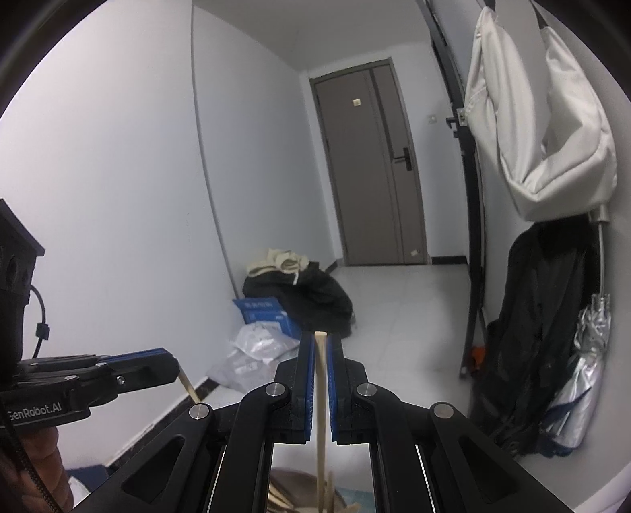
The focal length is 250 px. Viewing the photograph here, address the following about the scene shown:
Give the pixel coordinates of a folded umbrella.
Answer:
(584, 375)

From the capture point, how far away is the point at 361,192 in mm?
2320

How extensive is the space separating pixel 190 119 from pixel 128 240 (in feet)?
2.307

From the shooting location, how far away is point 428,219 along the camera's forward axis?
2.098 metres

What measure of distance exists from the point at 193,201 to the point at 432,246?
2.012 m

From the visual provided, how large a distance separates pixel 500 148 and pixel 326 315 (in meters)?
1.150

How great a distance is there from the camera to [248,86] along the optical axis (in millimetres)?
1439

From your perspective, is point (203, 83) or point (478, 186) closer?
point (478, 186)

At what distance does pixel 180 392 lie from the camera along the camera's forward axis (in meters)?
0.903

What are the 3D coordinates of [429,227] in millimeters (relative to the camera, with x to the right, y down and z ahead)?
(1050, -283, 2117)

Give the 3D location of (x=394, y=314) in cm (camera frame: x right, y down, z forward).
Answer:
(50.5, 36.2, 149.0)

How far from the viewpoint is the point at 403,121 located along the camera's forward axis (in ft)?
6.238

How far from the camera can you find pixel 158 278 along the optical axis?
35.56 inches

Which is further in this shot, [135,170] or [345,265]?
[345,265]

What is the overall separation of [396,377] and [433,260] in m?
1.534

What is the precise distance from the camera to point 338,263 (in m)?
2.613

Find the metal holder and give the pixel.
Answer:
(289, 486)

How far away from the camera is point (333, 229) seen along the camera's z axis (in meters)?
2.510
